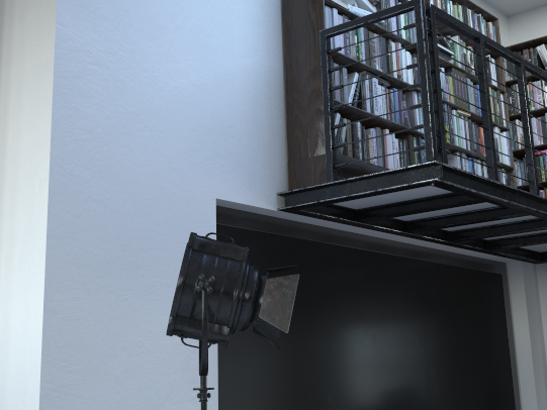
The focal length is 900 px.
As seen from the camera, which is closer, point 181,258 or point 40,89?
point 40,89

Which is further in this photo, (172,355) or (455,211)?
(455,211)

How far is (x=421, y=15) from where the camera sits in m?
4.29

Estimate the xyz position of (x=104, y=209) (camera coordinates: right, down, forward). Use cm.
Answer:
(-71, 2, 379)

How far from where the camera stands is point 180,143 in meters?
4.20

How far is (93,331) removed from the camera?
3.65m

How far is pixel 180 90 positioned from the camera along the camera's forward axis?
13.9 feet

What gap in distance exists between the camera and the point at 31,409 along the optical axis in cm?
344

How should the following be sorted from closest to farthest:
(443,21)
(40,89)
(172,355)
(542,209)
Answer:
(40,89), (172,355), (443,21), (542,209)

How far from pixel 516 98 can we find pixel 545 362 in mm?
2039

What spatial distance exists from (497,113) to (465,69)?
0.50 metres

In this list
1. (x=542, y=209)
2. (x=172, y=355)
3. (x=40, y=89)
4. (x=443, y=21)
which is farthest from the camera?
(x=542, y=209)

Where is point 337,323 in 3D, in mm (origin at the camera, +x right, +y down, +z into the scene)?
(359, 666, 5140)

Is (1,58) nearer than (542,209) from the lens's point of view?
Yes

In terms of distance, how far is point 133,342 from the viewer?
12.5ft

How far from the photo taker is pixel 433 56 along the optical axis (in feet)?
14.2

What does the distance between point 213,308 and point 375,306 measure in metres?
2.44

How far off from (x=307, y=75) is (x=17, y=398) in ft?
7.40

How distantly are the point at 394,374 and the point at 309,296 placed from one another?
910 mm

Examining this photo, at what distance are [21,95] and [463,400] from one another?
12.2ft

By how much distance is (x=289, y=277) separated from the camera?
3.23 metres

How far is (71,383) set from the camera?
11.6ft

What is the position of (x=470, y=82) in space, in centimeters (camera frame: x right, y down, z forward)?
(135, -84, 609)
